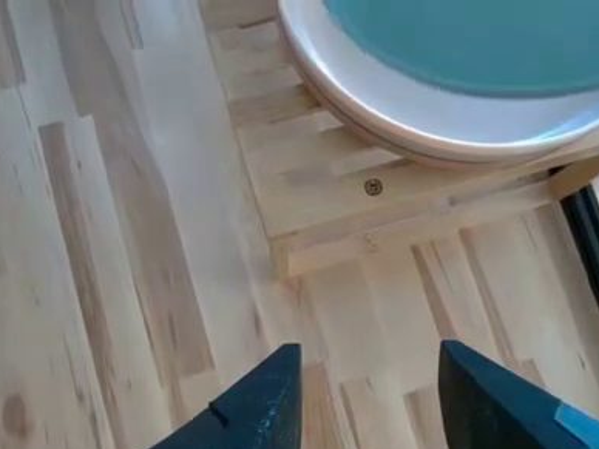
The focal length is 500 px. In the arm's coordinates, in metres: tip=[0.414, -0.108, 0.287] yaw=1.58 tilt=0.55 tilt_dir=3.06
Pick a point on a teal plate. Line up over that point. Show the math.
Teal plate: at (482, 47)
Spot straight below the gripper: (318, 371)
Error right in the picture ≈ 0.048 m
Error up in the picture ≈ 0.114 m
Picture right, in the arm's axes = (cos(yaw), sin(yaw)) = (cos(1.58), sin(1.58)) = (-0.009, 1.000)
Picture up, in the arm's axes = (-sin(yaw), cos(yaw)) = (-1.000, -0.009)
Move = error right * picture right + error up * picture up = 0.048 * (-0.009, 1.000) + 0.114 * (-1.000, -0.009) = (-0.114, 0.047) m
Goal = tip + move = (0.414, -0.108) + (-0.114, 0.047) = (0.300, -0.061) m
Length of the move = sqrt((-0.114)^2 + 0.047^2) = 0.123 m
Already lined up (within 0.02 m)? 0.123 >= 0.02, so no
